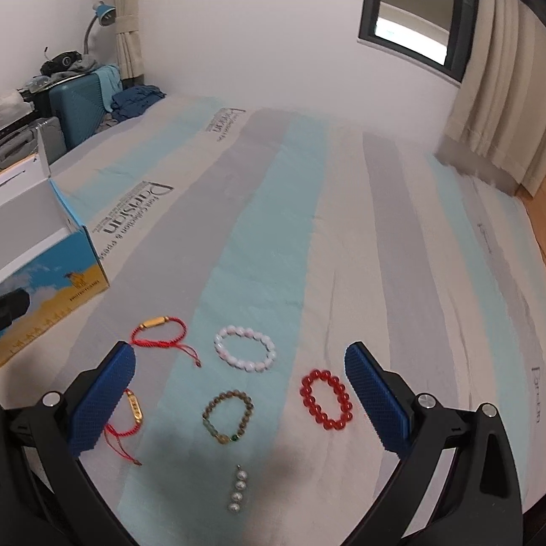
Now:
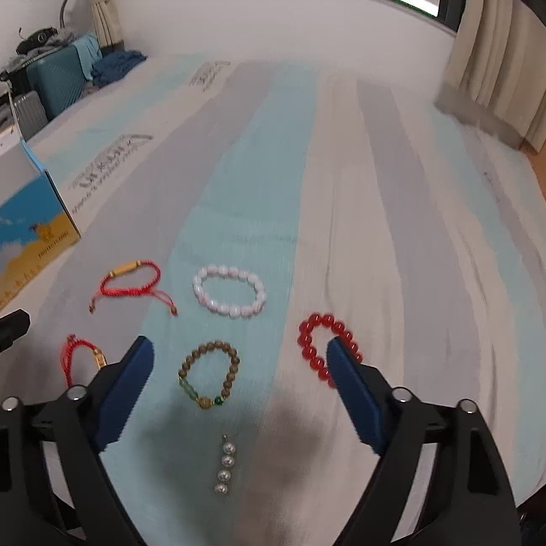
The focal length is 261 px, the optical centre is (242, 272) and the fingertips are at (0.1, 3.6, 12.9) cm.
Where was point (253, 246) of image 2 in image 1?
[266, 310]
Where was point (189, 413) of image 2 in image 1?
[210, 447]
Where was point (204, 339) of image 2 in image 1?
[224, 388]
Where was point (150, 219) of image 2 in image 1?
[174, 277]
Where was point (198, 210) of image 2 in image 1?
[218, 272]
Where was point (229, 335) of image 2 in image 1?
[245, 385]
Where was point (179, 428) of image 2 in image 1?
[201, 459]
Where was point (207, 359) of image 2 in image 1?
[226, 405]
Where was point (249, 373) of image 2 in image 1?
[260, 416]
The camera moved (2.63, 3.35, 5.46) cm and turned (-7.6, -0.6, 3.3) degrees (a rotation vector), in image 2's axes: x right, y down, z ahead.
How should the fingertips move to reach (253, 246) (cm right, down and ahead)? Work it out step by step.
In image 1: (266, 310)
Lens distortion: small
Corrected for the turn = (266, 310) rotated by (7.6, 0.6, -3.3) degrees = (270, 274)
Shift in y = 274 - 246 = 28 px
Pixels from centre = 274 - 272 = 2 px
Depth = (focal length * move down - pixels from centre * move ahead) / shift = (261 * 3.35 - 2 * 5.46) / 28 = (874.35 - 10.92) / 28 = 863.43 / 28 = 30.8 cm
Right of the camera = (x - centre x) * depth / focal length = (253 - 242) * 30.8 / 261 = 1.3 cm
Down from the camera = (y - centre y) * depth / focal length = (246 - 272) * 30.8 / 261 = -3.1 cm
From the fingertips = (right, down, depth) - fingertips = (1.3, -3.1, 30.8) - (0.1, 3.6, 12.9) = (1.2, -6.7, 17.9) cm
Between the fingers? no
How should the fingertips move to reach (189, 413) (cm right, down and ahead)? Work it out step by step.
In image 1: (210, 447)
Lens distortion: too large to triangulate
Depth by eye ~ 21.1 cm
Right of the camera ~ -4.9 cm
Down from the camera ~ 12.9 cm
From the fingertips = (right, down, depth) - fingertips = (-4.9, 12.9, 21.1) - (0.1, 3.6, 12.9) = (-5.0, 9.3, 8.2) cm
Between the fingers? no
